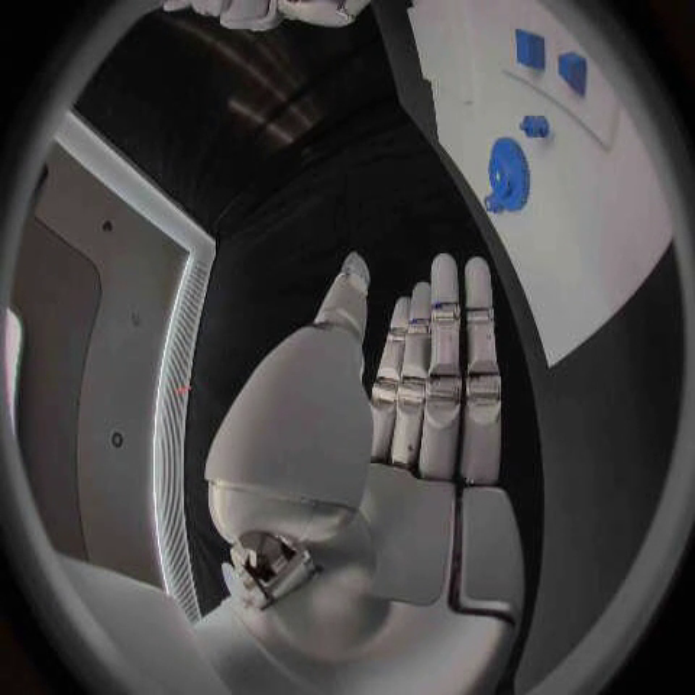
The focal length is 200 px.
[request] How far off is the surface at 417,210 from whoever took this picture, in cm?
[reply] approximately 78.7 cm
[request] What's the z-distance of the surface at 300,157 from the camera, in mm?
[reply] approximately 1211 mm
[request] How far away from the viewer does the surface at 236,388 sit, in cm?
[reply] approximately 104.1 cm
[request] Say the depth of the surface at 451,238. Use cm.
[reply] approximately 70.0 cm
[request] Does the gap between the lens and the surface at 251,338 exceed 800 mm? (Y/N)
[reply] Y
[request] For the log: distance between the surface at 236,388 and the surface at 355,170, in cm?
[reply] approximately 127.6 cm
